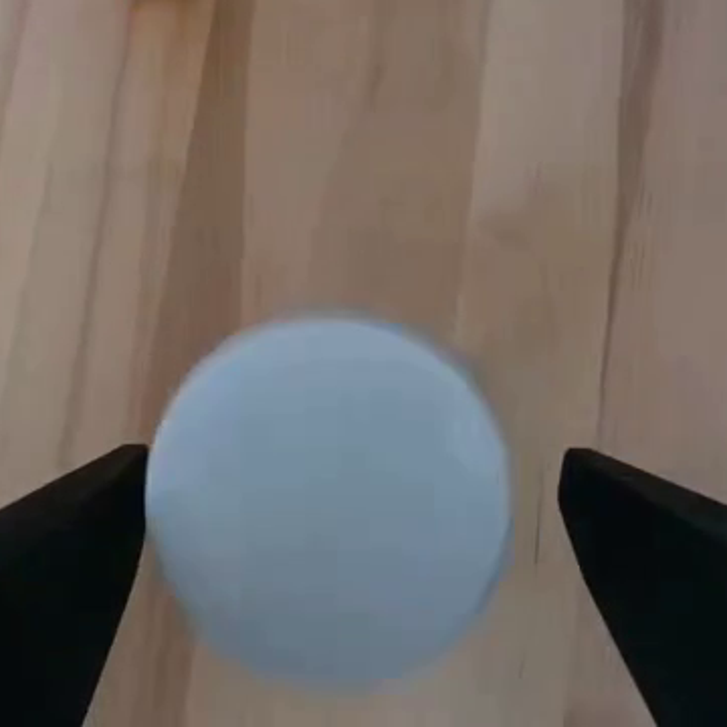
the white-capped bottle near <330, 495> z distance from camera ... 8 cm
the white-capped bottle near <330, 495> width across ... 5 cm
